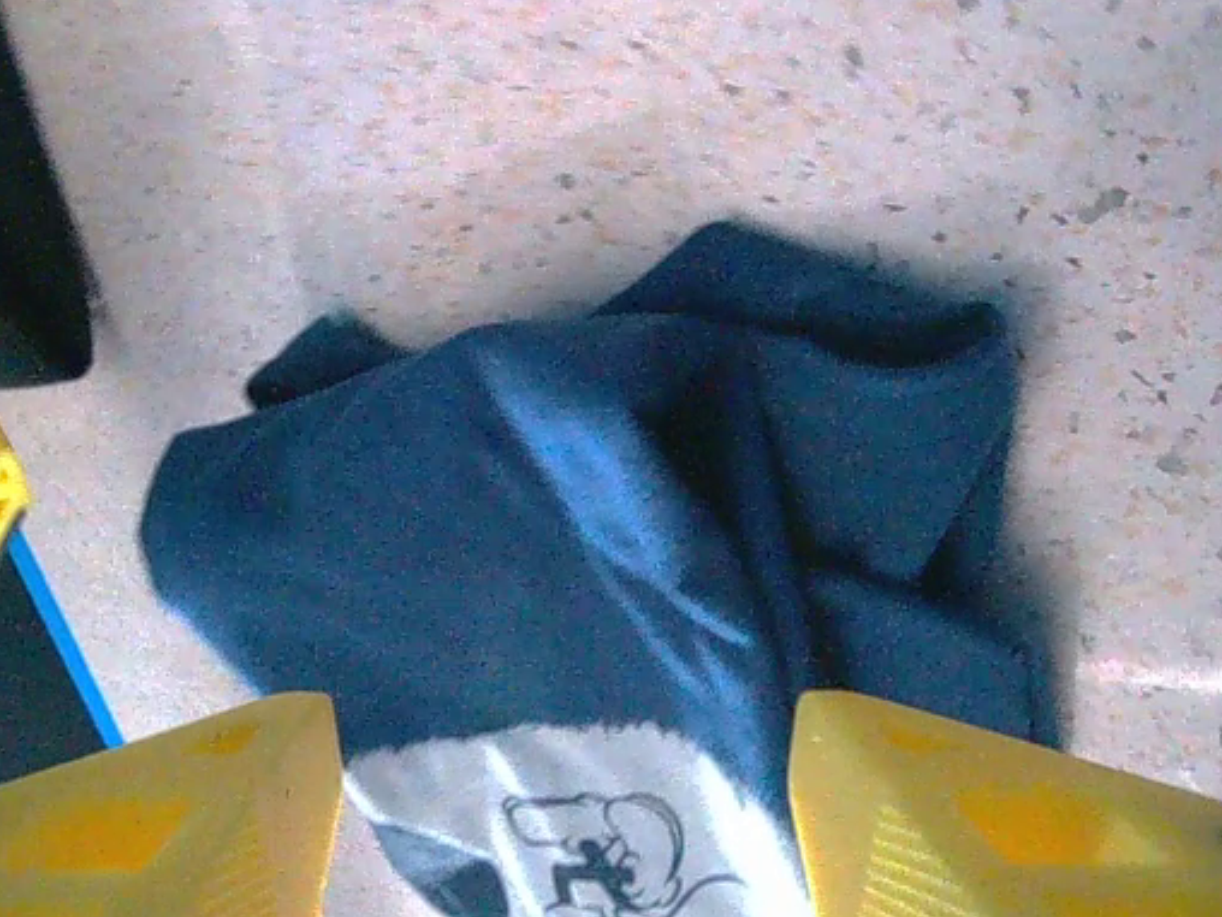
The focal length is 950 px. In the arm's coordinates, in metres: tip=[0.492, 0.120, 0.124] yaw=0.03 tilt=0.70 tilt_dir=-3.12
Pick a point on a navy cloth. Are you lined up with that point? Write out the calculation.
Navy cloth: pixel (693, 504)
Spot straight below the gripper: (918, 407)
Error right in the image ≈ -0.032 m
Error up in the image ≈ -0.024 m
Image right, in the arm's axes = (cos(yaw), sin(yaw)) = (cos(0.03), sin(0.03)) = (1.000, 0.030)
Image up, in the arm's axes = (-sin(yaw), cos(yaw)) = (-0.030, 1.000)
Move = error right · image right + error up · image up = -0.032 · (1.000, 0.030) + (-0.024) · (-0.030, 1.000) = (-0.031, -0.025) m
Target = tip + move = (0.492, 0.120) + (-0.031, -0.025) = (0.461, 0.095) m
Length of the move = √((-0.031)² + (-0.025)²) = 0.040 m
Lined up (within 0.02 m)? 0.040 ≥ 0.02, so no
